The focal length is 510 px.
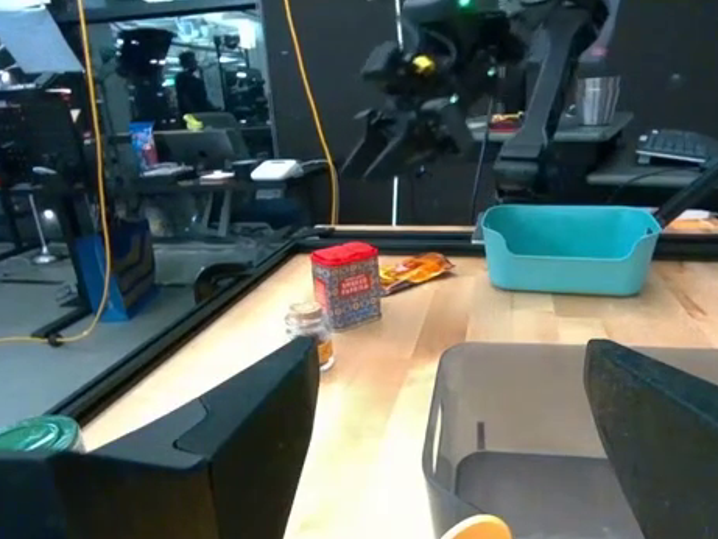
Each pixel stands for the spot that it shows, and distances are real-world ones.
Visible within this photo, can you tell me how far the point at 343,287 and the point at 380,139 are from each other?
0.169m

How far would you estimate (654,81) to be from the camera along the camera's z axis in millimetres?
2220

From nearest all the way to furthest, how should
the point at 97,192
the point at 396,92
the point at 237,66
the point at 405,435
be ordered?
the point at 405,435, the point at 396,92, the point at 97,192, the point at 237,66

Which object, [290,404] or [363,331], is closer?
[290,404]

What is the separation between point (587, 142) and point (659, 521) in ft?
3.429

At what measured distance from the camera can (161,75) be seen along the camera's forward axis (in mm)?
3543

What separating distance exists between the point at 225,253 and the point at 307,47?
4.871ft

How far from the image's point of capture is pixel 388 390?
0.437 metres

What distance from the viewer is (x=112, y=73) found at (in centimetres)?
353.2

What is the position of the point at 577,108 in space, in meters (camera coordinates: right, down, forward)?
(0.518, -0.383, 1.162)

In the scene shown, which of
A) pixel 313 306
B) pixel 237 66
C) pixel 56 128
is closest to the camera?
pixel 313 306

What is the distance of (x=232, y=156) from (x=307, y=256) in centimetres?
194.6

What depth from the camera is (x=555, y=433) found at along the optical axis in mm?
349

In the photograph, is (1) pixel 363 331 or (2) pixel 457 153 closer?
(2) pixel 457 153

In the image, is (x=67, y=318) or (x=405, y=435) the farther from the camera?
(x=67, y=318)

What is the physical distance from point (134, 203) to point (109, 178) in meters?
0.325

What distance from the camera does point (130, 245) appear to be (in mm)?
2977

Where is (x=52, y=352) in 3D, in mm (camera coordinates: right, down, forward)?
(-1518, 415, 2597)

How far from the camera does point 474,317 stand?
0.560 m

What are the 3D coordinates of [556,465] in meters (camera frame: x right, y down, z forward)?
(0.136, 0.134, 0.333)

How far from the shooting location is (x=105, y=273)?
9.314 ft

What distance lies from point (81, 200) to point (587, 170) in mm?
2442

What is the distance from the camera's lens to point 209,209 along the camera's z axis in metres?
3.289
